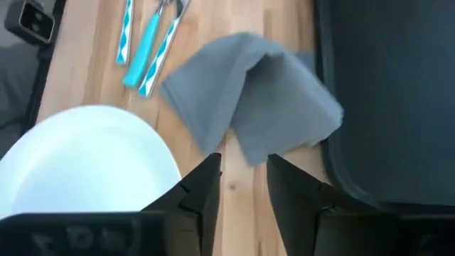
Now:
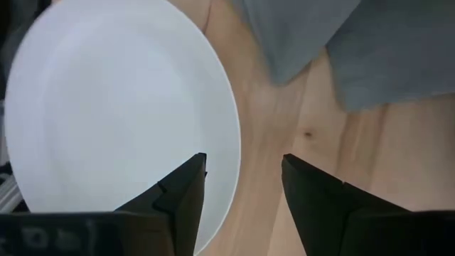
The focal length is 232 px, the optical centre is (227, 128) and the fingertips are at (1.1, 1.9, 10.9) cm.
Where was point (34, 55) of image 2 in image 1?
[17, 159]
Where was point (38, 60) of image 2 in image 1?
[20, 163]
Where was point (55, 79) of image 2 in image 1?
[32, 176]
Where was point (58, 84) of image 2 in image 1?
[34, 180]
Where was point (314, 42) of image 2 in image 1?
[223, 115]
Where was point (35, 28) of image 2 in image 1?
[22, 140]
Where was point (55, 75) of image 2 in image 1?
[32, 172]
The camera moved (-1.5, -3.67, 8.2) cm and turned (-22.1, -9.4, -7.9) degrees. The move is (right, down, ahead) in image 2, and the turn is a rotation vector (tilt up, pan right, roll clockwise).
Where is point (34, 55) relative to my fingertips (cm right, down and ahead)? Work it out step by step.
In image 1: (17, 159)
Lens distortion: small
Without the rotation = (17, 159) rotated by (22.1, 9.4, 7.9) degrees = (74, 45)
Shift in x = 74 − 34 = 40 px
Pixels from centre = 74 − 227 = -153 px
Depth = (focal length × move right − pixels from centre × move ahead) ÷ shift = (232 × (-1.5) − (-153) × 8.2) ÷ 40 = (-348 − (-1254.6)) ÷ 40 = 906.6 ÷ 40 = 22.7 cm
Right of the camera ≈ -19.2 cm
Down from the camera ≈ -7.2 cm
Offset = (right, down, depth) − fingertips = (-19.2, -7.2, 22.7) − (1.1, 1.9, 10.9) = (-20.3, -9.1, 11.8) cm
Would closing now pinch that exact spot? no
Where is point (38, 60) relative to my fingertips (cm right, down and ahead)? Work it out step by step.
In image 1: (20, 163)
Lens distortion: small
Without the rotation = (20, 163) rotated by (22.1, 9.4, 7.9) degrees = (77, 49)
Shift in x = 77 − 38 = 39 px
Pixels from centre = 77 − 227 = -150 px
Depth = (focal length × move right − pixels from centre × move ahead) ÷ shift = (232 × (-1.5) − (-150) × 8.2) ÷ 39 = (-348 − (-1230)) ÷ 39 = 882 ÷ 39 = 22.6 cm
Right of the camera ≈ -18.7 cm
Down from the camera ≈ -6.7 cm
Offset = (right, down, depth) − fingertips = (-18.7, -6.7, 22.6) − (1.1, 1.9, 10.9) = (-19.8, -8.6, 11.7) cm
Would closing now pinch that exact spot? no
